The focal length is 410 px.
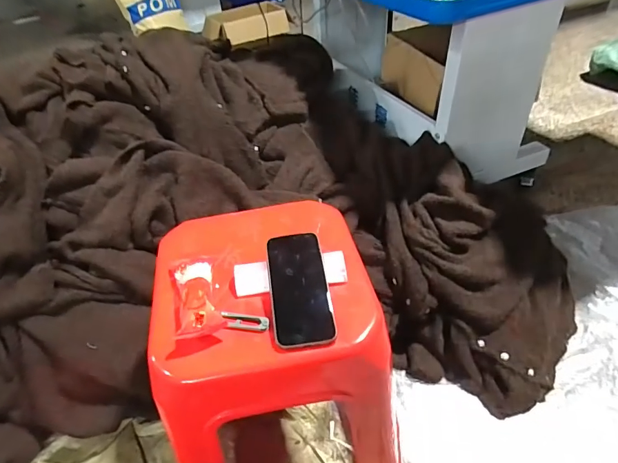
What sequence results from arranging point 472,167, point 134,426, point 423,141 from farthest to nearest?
1. point 472,167
2. point 423,141
3. point 134,426

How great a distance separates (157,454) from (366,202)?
742 mm

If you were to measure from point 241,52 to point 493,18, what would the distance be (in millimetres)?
682

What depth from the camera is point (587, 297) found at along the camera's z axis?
3.800 feet

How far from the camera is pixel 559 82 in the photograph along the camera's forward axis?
224.2cm

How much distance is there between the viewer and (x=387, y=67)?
5.282 ft

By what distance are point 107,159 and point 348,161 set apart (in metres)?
0.597

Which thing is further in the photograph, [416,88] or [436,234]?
[416,88]

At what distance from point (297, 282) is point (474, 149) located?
1008 millimetres

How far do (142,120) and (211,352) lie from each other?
0.712 m

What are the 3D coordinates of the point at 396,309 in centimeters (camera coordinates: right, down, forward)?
(20.7, 18.5, 100.0)

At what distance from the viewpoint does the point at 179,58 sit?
1.056 m

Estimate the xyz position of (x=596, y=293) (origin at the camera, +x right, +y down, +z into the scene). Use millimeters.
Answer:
(766, 166, 1165)

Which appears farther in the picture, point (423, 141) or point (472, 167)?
point (472, 167)

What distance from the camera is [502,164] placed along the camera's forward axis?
1361mm

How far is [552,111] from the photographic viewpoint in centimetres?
199.0

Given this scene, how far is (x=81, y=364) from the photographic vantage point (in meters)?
0.836

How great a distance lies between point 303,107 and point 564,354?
2.935 feet

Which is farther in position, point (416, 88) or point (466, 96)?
point (416, 88)

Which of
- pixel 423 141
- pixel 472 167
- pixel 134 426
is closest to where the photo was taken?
pixel 134 426

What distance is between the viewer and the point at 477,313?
3.087 ft

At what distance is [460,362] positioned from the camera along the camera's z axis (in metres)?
0.971

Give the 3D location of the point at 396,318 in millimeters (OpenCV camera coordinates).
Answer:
(207, 208, 1002)
